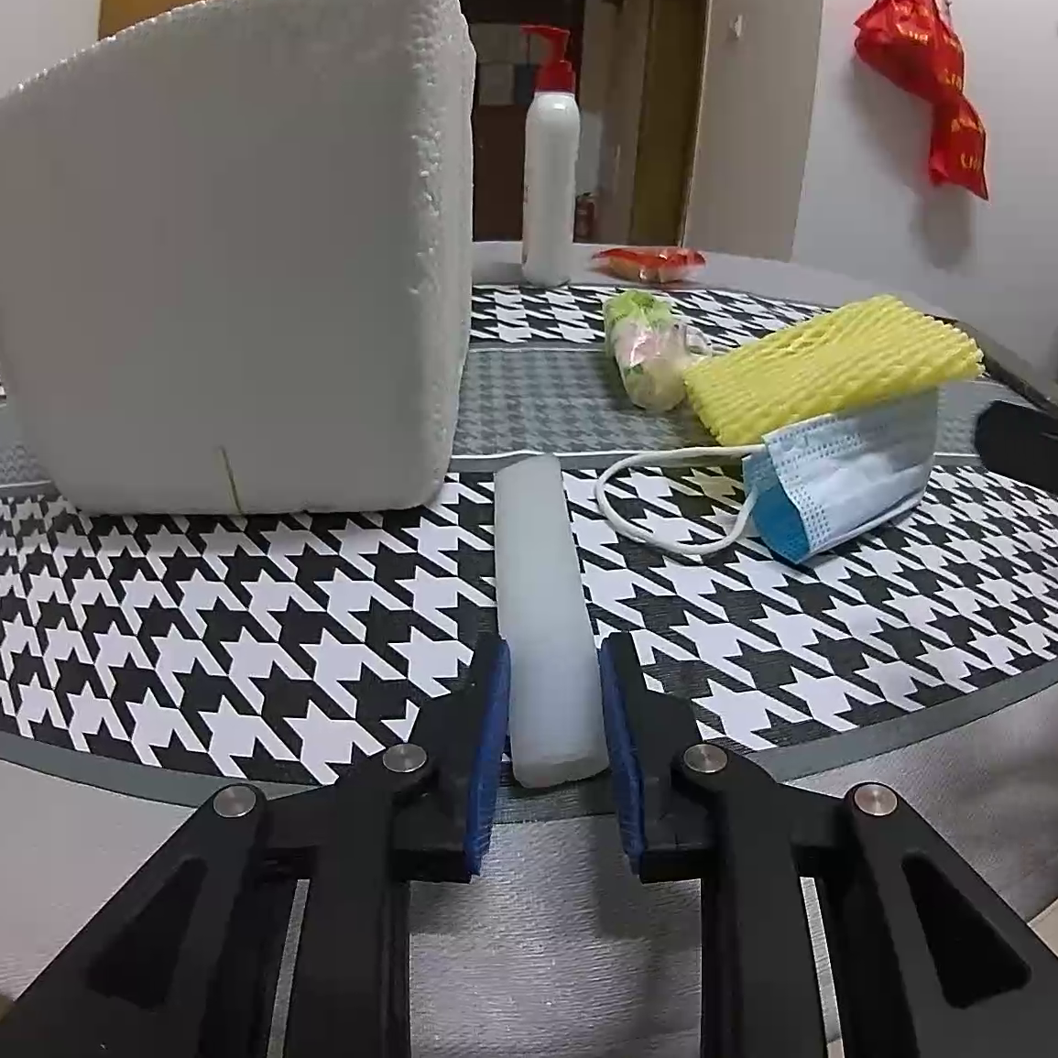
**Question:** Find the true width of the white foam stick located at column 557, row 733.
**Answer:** 0.9 in

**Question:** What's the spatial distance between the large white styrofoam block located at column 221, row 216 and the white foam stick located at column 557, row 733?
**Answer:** 5.9 in

